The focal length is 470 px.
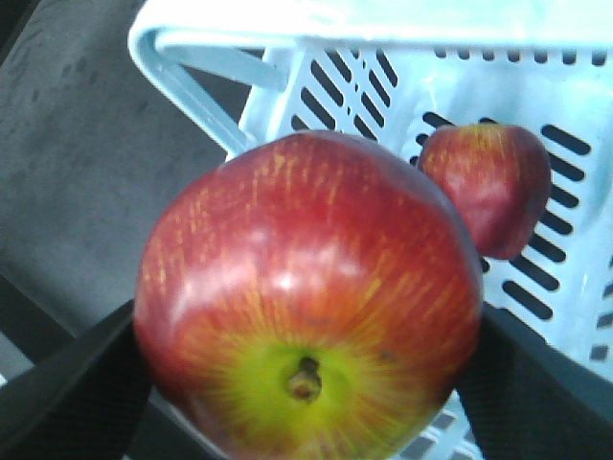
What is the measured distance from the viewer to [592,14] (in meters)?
0.09

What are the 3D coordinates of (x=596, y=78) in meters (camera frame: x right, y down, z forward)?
(0.188, -0.093, 0.316)

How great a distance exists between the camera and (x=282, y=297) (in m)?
0.08

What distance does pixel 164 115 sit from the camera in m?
0.49

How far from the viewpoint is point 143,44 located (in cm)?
14.8

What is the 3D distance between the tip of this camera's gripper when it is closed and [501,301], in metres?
0.23

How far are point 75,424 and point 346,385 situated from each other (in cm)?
4.7

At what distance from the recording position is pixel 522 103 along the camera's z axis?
0.34m

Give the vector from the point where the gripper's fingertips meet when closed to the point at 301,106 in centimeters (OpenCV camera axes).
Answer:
(-0.3, -9.0, 13.1)

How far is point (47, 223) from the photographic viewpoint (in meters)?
0.49

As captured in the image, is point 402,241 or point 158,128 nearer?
point 402,241

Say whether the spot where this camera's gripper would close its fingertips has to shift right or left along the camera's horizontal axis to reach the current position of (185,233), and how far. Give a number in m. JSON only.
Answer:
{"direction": "left", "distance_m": 0.024}

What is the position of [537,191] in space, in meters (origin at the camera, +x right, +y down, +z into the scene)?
(0.125, -0.016, 0.262)

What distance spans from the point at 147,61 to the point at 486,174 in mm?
179

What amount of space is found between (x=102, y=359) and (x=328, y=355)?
0.139 ft

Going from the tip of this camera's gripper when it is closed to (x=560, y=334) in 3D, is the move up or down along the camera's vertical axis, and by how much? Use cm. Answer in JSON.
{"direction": "down", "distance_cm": 3.9}

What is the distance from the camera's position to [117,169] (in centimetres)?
49.0

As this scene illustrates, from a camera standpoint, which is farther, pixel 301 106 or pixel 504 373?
pixel 301 106

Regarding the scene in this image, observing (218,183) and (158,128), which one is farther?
(158,128)

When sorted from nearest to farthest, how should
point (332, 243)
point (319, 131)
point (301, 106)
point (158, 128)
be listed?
point (332, 243)
point (319, 131)
point (301, 106)
point (158, 128)

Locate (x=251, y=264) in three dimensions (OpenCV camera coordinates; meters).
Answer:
(-0.010, 0.008, 0.085)

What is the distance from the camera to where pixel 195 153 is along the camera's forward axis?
0.46m

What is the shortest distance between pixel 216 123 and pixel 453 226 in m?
0.13

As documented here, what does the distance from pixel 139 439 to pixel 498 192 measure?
0.963 feet

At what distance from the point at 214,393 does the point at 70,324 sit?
40.2 centimetres

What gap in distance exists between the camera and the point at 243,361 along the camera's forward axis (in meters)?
0.09

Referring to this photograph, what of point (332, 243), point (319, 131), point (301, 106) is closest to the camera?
point (332, 243)
